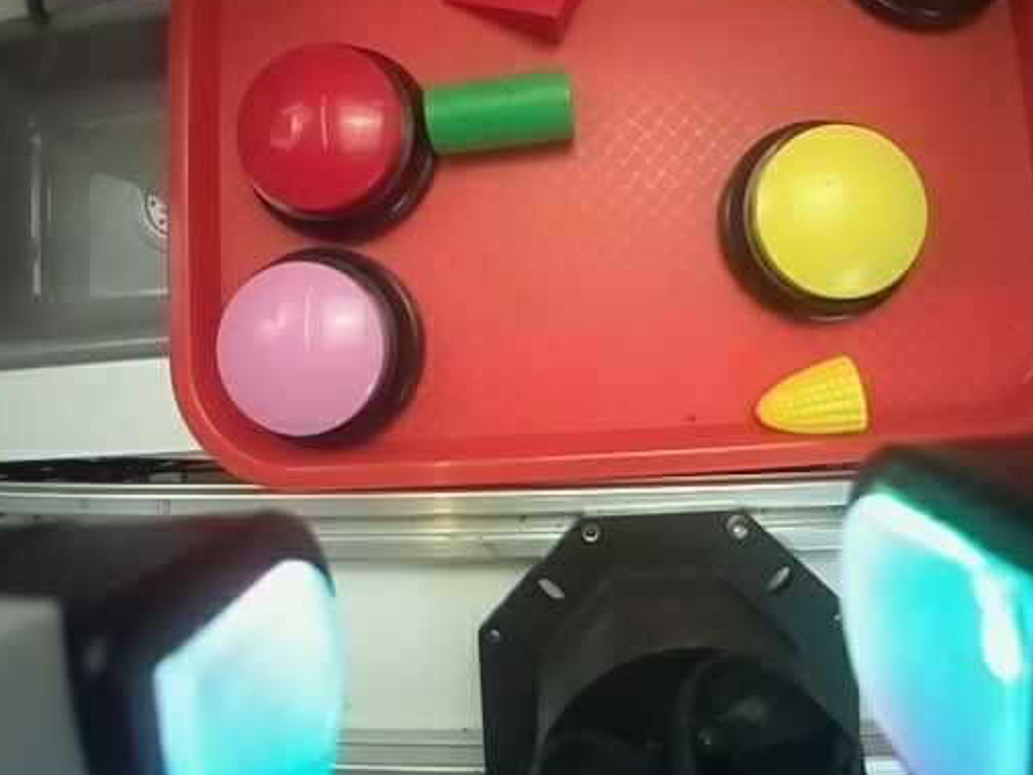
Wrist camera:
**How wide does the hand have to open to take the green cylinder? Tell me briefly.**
For the green cylinder, the width is 2.8cm.

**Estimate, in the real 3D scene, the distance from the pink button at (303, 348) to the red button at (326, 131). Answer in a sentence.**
Measured point to point, the pink button at (303, 348) and the red button at (326, 131) are 8.8cm apart.

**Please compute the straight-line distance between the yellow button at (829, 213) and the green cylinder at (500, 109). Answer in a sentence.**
Going straight from the yellow button at (829, 213) to the green cylinder covers 13.9cm.

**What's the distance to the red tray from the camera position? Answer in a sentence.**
The distance from the camera to the red tray is 29.6cm.

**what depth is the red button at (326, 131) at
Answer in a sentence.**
The estimated depth of the red button at (326, 131) from the camera is 26.9cm.

